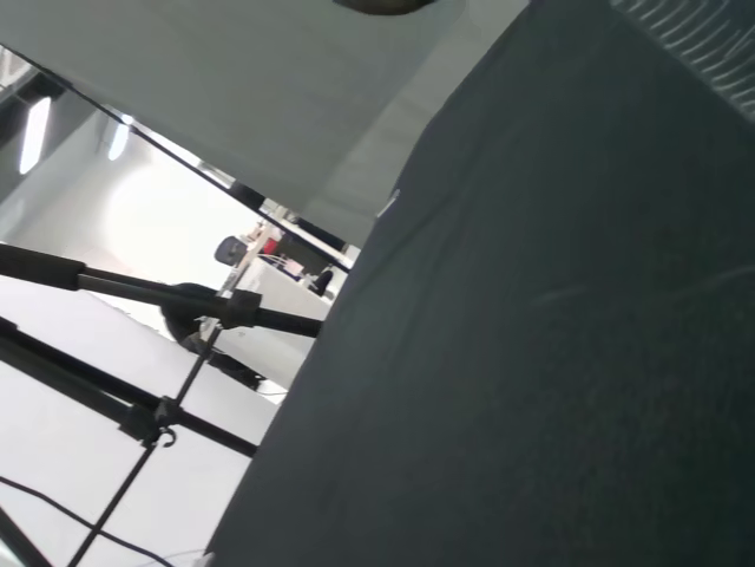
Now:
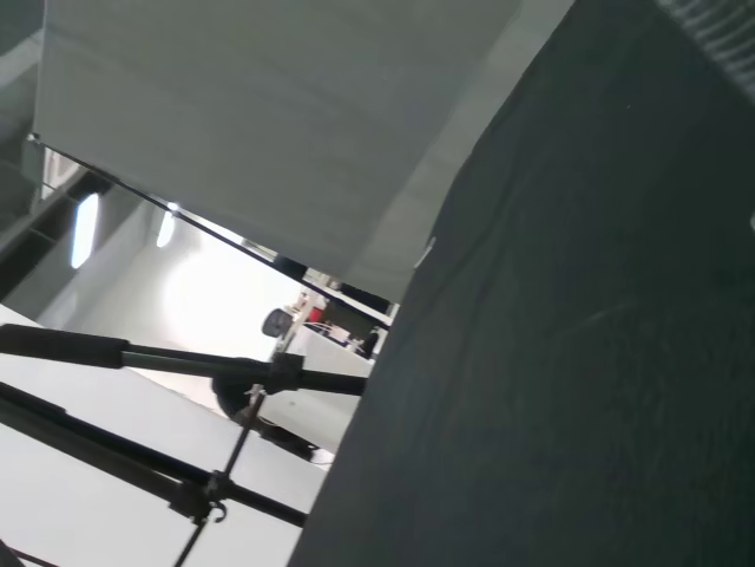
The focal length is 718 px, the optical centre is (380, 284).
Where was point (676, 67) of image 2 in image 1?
[647, 66]
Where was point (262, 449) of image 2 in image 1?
[209, 376]
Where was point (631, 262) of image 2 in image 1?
[584, 253]
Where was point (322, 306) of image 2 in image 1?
[278, 238]
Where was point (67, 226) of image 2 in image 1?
[17, 128]
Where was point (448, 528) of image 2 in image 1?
[395, 475]
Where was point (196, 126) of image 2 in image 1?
[162, 42]
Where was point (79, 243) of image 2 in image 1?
[28, 148]
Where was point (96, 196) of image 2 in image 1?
[48, 100]
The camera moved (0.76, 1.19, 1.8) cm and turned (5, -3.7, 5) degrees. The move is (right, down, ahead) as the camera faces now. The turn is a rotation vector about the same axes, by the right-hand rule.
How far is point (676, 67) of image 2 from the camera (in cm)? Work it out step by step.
Match in image 1: (647, 66)
Lens distortion: small
Corrected for the turn = (647, 66) rotated by (-5, 3.7, -5) degrees = (676, 104)
Shift in y = 104 - 67 = 37 px
Pixels from centre = 104 - 284 = -180 px
Depth = (focal length × move down - pixels from centre × move ahead) / shift = (718 × 1.19 - (-180) × 1.8) / 37 = (854.42 - (-324)) / 37 = 1178.42 / 37 = 31.8 cm
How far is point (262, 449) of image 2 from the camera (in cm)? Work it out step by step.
Match in image 1: (209, 376)
Lens distortion: small
Corrected for the turn = (209, 376) rotated by (-5, 3.7, -5) degrees = (266, 452)
Shift in x = 266 - 262 = 4 px, too small to triangulate
Depth by eye ≈ 270.5 cm
